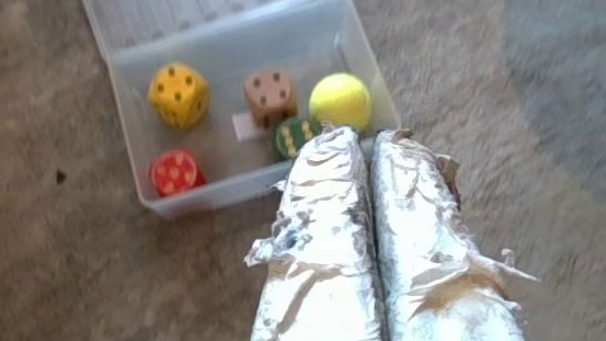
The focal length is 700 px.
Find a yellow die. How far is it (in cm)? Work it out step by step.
Pixel: (178, 94)
Endpoints: (154, 77), (204, 114)
Span in pixels = √((204 - 154)² + (114 - 77)²) = 62 px
Physical span ≈ 6.6 cm
Distance from the camera = focal length × physical span / span in pixels = 700 × 6.6 / 62 = 74.5 cm
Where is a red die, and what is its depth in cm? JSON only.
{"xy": [178, 177], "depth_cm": 71.3}
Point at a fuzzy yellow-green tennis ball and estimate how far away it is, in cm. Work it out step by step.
Pixel: (339, 105)
Endpoints: (312, 92), (371, 107)
Span in pixels = √((371 - 312)² + (107 - 92)²) = 61 px
Physical span ≈ 6.4 cm
Distance from the camera = focal length × physical span / span in pixels = 700 × 6.4 / 61 = 73.4 cm
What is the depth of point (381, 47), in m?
0.827
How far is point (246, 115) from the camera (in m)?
0.791
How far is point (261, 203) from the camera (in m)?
0.757
